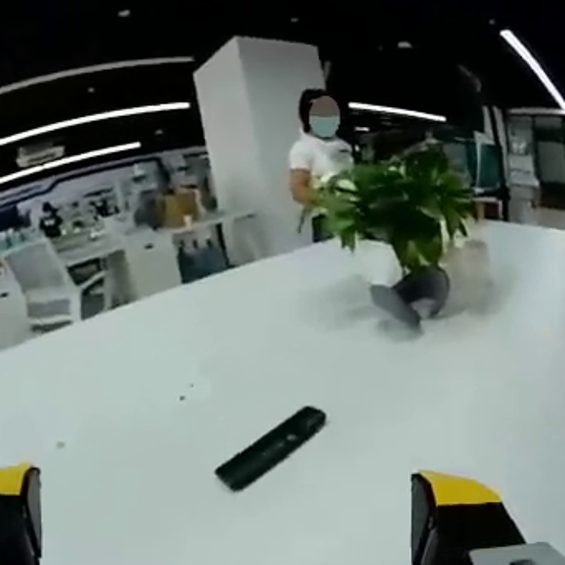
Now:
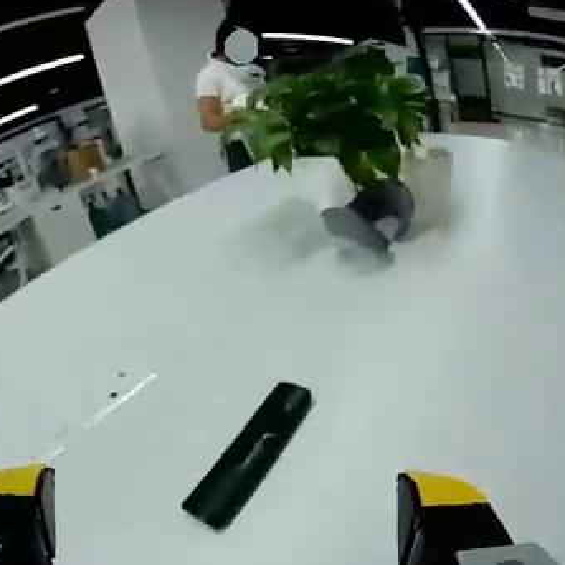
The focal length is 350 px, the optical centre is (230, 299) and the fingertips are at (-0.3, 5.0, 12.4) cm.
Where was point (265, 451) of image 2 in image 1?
[284, 447]
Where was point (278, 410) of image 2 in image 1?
[300, 424]
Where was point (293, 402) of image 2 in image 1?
[312, 420]
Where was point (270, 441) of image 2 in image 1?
[291, 441]
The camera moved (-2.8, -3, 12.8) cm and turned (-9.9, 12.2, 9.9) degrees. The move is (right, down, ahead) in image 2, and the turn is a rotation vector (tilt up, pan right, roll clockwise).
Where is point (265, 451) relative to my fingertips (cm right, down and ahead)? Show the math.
Same point in image 1: (284, 447)
Lens distortion: noticeable, but triangulation still works here
Without the rotation = (284, 447) rotated by (9.9, -12.2, -9.9) degrees = (226, 374)
Shift in y = 374 - 451 = -77 px
Pixels from centre = 374 - 299 = 75 px
Depth = (focal length × move down - pixels from centre × move ahead) / shift = (350 × (-3) - 75 × 12.8) / (-77) = (-1050 - 960) / (-77) = -2010 / (-77) = 26.1 cm
Right of the camera ≈ 2.8 cm
Down from the camera ≈ 12.2 cm
Offset = (right, down, depth) - fingertips = (2.8, 12.2, 26.1) - (-0.3, 5.0, 12.4) = (3.1, 7.2, 13.7) cm
If I closed now, would that point be between the fingertips? no
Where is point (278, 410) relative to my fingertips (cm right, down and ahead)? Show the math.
Same point in image 1: (300, 424)
Lens distortion: small
Without the rotation = (300, 424) rotated by (9.9, -12.2, -9.9) degrees = (237, 351)
Shift in y = 351 - 410 = -59 px
Pixels from centre = 351 - 299 = 52 px
Depth = (focal length × move down - pixels from centre × move ahead) / shift = (350 × (-3) - 52 × 12.8) / (-59) = (-1050 - 665.6) / (-59) = -1715.6 / (-59) = 29.1 cm
Right of the camera ≈ 4.2 cm
Down from the camera ≈ 9.6 cm
Offset = (right, down, depth) - fingertips = (4.2, 9.6, 29.1) - (-0.3, 5.0, 12.4) = (4.5, 4.6, 16.7) cm
If I closed now, would that point be between the fingertips? no
